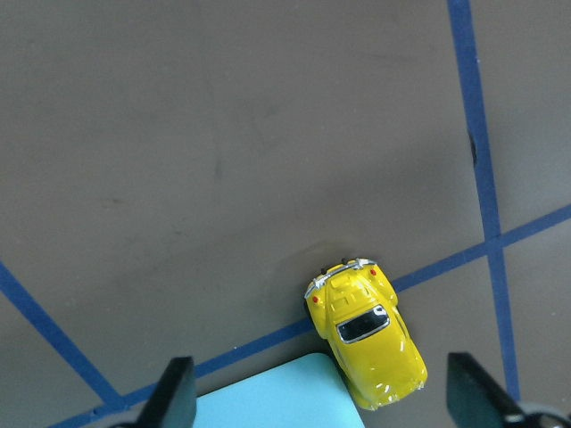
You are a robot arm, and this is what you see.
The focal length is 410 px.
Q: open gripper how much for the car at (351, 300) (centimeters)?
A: 4 cm
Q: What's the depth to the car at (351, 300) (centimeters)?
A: 21 cm
